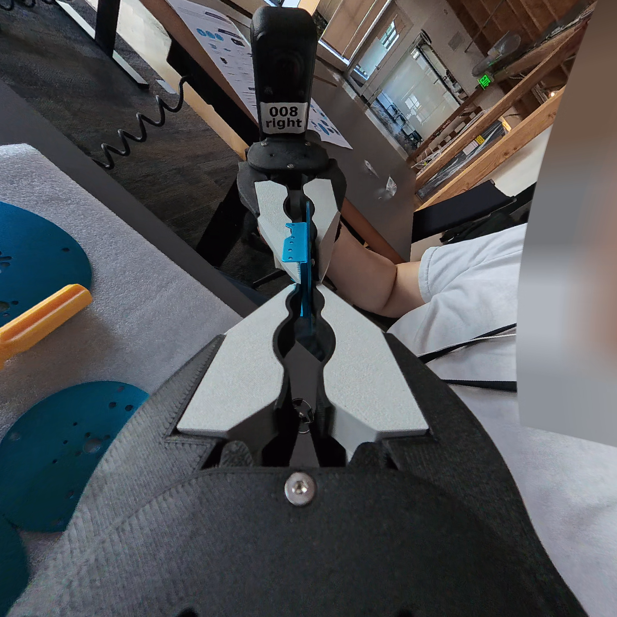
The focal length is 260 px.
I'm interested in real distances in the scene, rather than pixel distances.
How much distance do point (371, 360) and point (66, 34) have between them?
237.7 cm

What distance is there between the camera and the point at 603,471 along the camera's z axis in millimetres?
182

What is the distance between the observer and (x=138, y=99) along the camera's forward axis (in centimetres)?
148.7

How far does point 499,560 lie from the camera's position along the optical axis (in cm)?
4.1

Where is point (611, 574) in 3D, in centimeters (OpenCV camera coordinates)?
(19.0, 16.6, 16.2)

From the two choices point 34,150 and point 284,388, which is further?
point 34,150

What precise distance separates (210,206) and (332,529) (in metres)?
1.592

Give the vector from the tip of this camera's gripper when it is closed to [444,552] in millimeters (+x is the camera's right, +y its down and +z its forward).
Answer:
(23, 54, -110)

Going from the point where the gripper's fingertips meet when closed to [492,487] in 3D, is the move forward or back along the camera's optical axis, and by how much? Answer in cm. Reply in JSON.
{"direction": "back", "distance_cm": 9.9}

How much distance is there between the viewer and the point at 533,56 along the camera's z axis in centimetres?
414.7

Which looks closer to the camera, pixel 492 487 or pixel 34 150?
pixel 492 487

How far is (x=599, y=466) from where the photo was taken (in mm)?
184

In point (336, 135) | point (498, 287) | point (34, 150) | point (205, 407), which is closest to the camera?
point (205, 407)

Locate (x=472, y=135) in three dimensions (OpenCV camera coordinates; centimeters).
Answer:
(256.8, -270.9, 406.0)

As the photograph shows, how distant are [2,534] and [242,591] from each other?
175mm

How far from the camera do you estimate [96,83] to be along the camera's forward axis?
4.406 ft

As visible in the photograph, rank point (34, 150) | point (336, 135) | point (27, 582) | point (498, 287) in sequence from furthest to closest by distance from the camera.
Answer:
point (336, 135), point (498, 287), point (34, 150), point (27, 582)

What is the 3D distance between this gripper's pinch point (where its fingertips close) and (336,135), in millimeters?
735

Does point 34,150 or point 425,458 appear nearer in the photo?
point 425,458

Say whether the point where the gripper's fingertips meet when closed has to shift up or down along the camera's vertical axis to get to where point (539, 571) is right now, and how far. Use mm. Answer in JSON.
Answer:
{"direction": "down", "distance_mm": 58}

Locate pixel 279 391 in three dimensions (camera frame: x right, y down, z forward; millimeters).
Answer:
(-8, 24, 74)

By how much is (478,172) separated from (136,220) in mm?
3476

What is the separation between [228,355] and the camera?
86 mm

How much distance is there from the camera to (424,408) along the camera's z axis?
6.9 cm

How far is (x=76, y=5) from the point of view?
1568 millimetres

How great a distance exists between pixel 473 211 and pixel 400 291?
2.069ft

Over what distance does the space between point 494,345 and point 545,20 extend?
681.7 centimetres
